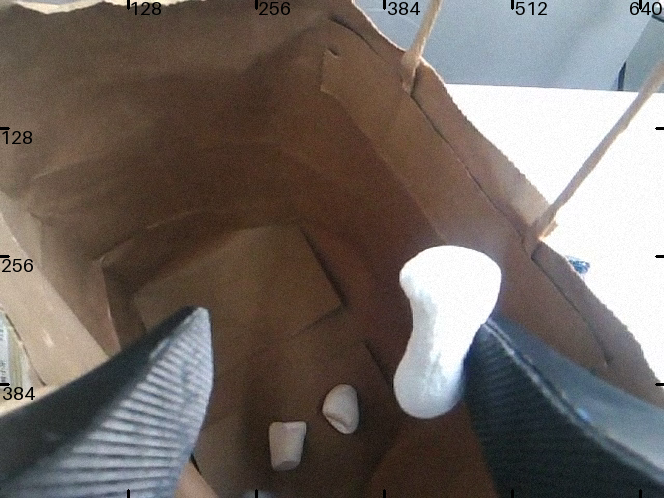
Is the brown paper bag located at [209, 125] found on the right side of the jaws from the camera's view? no
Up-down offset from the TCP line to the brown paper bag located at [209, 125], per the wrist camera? up: 2.9 centimetres
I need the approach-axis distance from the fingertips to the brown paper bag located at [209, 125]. around 17.4 centimetres
